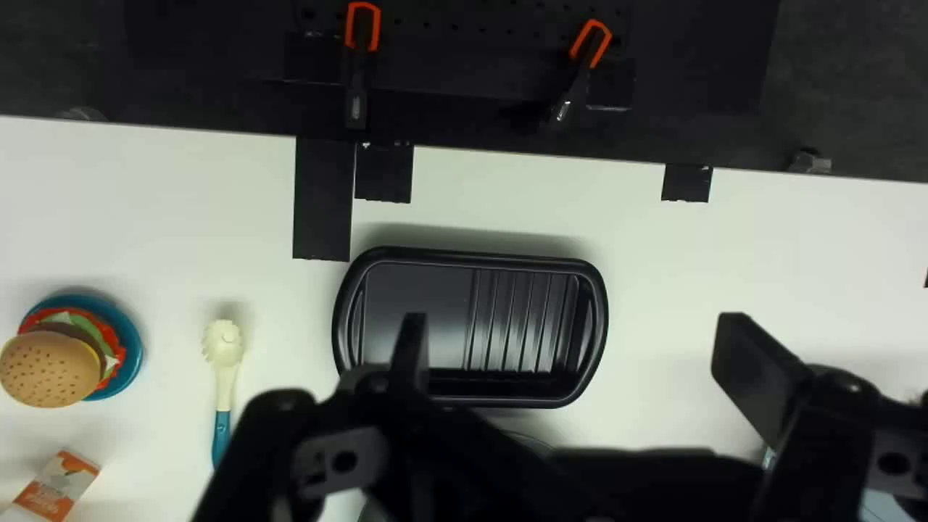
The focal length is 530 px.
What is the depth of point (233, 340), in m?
0.47
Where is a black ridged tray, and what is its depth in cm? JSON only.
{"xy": [599, 318], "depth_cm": 50.5}
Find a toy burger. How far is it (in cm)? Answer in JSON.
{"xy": [50, 367], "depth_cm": 40.5}
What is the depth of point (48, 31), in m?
1.08
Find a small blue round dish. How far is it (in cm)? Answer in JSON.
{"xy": [130, 347], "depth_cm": 46.3}
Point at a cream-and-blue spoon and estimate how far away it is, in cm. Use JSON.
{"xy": [223, 384], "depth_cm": 48.8}
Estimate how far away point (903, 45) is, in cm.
132.6
